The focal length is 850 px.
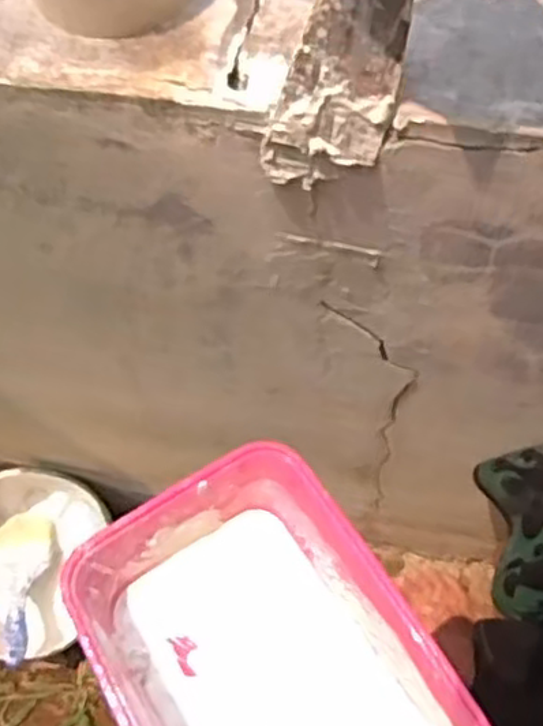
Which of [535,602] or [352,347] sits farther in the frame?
[535,602]

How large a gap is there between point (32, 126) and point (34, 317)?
254 mm

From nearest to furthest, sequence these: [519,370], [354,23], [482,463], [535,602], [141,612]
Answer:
[354,23] → [141,612] → [519,370] → [535,602] → [482,463]

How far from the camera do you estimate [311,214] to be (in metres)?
0.443

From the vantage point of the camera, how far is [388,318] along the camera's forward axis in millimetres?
546

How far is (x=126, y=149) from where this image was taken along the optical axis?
0.416 metres

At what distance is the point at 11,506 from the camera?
124.0cm

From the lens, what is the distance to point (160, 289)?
555 mm

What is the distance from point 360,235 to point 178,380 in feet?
0.992

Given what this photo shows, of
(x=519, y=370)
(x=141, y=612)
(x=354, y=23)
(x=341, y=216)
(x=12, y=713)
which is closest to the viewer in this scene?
(x=354, y=23)

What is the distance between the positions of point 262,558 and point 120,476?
766 mm

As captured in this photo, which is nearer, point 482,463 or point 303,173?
point 303,173

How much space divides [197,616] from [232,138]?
0.728ft

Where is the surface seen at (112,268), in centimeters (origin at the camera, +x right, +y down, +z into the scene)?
(-10.2, -6.1, 53.8)

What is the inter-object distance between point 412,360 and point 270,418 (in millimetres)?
190

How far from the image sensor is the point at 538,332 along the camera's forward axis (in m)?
0.529

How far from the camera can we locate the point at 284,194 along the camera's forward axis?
42.6cm

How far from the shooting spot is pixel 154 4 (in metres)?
0.402

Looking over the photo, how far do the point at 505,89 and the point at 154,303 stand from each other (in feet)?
0.928

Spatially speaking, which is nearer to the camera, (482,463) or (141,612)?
(141,612)

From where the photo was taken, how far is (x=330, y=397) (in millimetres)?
695

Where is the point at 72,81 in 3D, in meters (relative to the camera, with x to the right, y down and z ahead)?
(-0.092, -0.131, 0.385)

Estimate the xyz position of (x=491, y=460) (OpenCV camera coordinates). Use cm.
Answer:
(18.8, 8.2, 75.1)
